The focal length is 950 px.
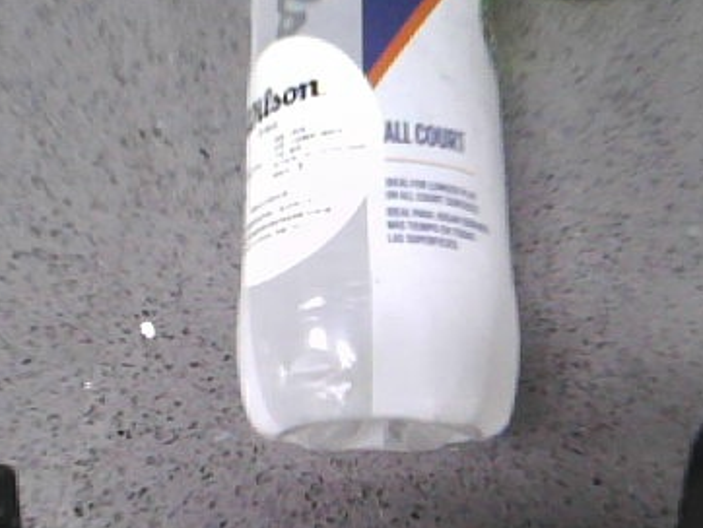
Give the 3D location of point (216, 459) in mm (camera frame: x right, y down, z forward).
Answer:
(-39, 57, 278)

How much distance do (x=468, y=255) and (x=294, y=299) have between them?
0.146 feet

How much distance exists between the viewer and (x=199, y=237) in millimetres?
301

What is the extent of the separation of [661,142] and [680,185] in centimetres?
1.6

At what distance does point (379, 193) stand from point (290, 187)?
24 millimetres

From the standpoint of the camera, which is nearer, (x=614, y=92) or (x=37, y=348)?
(x=37, y=348)

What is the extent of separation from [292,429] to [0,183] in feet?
0.439

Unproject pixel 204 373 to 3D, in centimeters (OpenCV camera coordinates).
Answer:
(-4.4, 3.3, 28.6)

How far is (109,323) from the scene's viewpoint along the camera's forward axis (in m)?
0.289

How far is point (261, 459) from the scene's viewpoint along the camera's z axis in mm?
279

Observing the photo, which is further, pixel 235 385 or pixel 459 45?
pixel 235 385

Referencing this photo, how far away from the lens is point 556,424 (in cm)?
29.0

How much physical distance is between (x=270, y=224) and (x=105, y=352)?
0.077 metres

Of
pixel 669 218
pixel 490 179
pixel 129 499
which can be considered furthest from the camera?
pixel 669 218

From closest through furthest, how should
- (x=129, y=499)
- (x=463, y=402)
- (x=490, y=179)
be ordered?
(x=463, y=402) < (x=490, y=179) < (x=129, y=499)

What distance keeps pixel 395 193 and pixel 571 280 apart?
9.5 cm

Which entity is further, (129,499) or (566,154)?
(566,154)

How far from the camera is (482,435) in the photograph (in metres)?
0.242

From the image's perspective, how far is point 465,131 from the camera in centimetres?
24.9

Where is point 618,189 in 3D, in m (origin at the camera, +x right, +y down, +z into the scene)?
(0.088, -0.025, 0.318)

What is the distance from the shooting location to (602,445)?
28.9 centimetres

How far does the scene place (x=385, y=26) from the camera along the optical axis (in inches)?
9.87

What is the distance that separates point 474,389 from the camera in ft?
0.750
